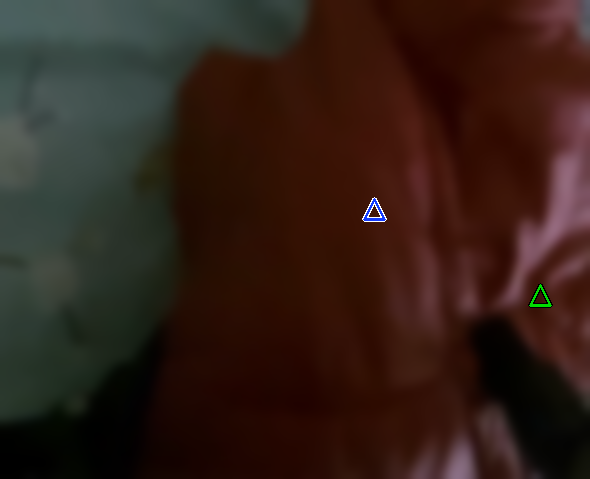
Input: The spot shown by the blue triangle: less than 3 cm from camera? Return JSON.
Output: {"estimate": false}
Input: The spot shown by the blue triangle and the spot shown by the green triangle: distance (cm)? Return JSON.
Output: {"estimate_cm": 9.7}
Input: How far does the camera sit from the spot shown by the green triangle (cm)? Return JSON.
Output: {"estimate_cm": 12.9}
